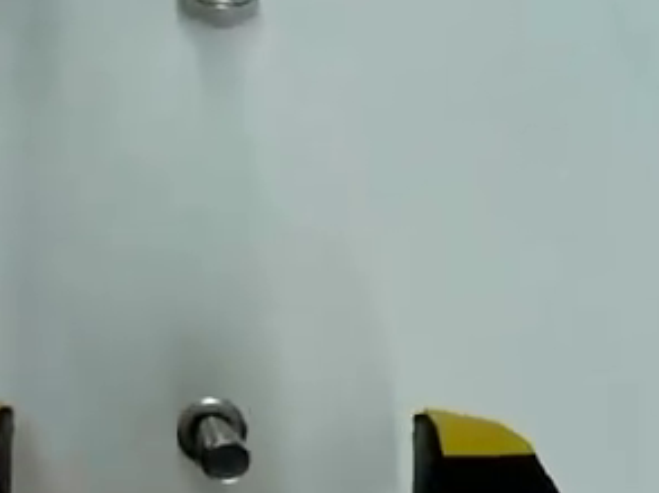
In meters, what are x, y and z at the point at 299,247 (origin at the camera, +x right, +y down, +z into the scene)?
(-0.010, 0.000, 0.161)

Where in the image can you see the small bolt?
(216, 438)

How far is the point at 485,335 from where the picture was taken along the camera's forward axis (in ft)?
0.564

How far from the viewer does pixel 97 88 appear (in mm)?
157

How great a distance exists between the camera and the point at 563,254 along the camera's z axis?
193 mm

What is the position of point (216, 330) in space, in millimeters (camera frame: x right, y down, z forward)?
(-35, 27, 146)

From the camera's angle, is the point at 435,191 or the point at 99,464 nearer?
the point at 99,464

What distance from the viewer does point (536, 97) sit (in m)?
0.217

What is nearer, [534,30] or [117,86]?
[117,86]

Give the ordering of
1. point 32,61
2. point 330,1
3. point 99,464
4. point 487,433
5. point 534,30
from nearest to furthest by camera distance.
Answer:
point 487,433, point 99,464, point 32,61, point 330,1, point 534,30

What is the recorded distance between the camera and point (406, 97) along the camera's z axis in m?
0.192

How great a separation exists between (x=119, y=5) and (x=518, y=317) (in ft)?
0.684

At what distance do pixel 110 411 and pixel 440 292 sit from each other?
0.119 meters

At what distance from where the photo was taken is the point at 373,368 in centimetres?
15.7

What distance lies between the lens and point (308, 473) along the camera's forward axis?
0.142m

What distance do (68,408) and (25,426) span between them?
0.64 inches

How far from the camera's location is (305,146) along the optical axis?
172 mm

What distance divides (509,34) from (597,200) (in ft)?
0.314
